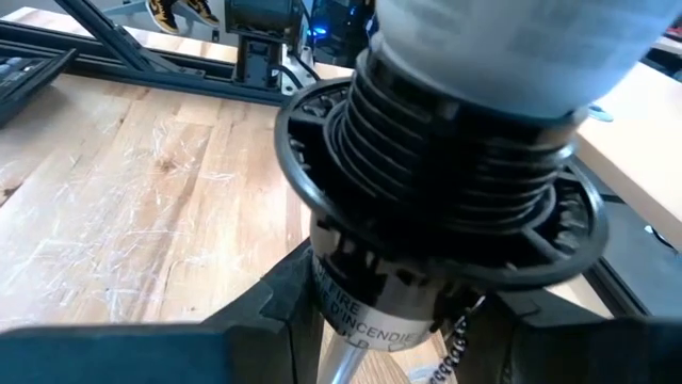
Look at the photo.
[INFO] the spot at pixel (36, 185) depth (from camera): 27.0 cm.
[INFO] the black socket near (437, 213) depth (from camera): 5.7 cm.
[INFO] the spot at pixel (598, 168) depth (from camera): 46.1 cm.
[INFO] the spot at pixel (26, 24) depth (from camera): 38.0 cm.
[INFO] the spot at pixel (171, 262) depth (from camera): 25.1 cm.
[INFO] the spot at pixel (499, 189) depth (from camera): 5.5 cm.
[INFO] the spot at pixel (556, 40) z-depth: 4.4 cm.
